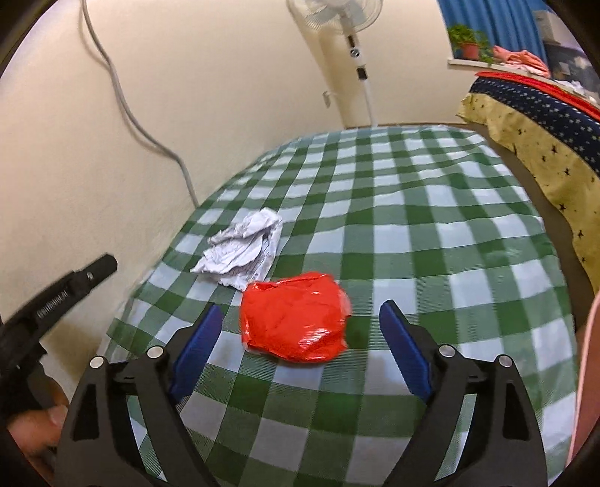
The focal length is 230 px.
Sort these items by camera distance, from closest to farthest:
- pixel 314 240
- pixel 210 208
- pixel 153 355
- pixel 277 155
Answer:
pixel 153 355
pixel 314 240
pixel 210 208
pixel 277 155

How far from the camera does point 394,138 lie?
0.352 metres

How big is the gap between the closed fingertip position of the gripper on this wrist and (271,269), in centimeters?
8.7

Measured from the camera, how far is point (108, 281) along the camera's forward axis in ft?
0.714

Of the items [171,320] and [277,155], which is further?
[277,155]

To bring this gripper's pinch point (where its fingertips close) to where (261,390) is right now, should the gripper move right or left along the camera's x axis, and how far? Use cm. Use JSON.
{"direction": "left", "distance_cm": 2.7}

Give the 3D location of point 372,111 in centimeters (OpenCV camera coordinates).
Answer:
(39.0, -72.2, 103.7)

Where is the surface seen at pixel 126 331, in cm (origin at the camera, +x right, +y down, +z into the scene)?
(-18.4, 9.1, 18.1)

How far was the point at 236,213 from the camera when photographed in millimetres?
305

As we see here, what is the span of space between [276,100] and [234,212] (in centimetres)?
48.0

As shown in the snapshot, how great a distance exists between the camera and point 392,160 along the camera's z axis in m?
0.312

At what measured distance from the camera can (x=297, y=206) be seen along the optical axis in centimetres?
28.6

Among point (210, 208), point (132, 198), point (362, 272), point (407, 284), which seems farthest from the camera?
point (210, 208)

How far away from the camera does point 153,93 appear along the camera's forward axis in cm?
24.3

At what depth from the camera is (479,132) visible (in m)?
0.615

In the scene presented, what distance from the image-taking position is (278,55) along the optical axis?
58.1 centimetres

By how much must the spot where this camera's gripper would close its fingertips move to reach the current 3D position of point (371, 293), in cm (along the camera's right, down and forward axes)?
(5.2, -0.1, 3.3)

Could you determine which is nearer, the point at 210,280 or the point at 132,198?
the point at 210,280

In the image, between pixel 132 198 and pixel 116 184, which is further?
pixel 132 198

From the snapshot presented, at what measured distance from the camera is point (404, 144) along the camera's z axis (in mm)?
331

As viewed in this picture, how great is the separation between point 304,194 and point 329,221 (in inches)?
3.33

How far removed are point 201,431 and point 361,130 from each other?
0.502 m

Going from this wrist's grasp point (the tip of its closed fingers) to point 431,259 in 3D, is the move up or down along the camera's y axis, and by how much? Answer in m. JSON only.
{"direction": "up", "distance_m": 0.026}

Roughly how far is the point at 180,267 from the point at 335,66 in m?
1.408

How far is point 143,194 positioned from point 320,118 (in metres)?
0.900

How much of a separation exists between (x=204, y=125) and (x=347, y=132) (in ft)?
0.905

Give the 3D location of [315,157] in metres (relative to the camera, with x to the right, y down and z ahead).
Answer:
(0.029, -0.159, 0.391)
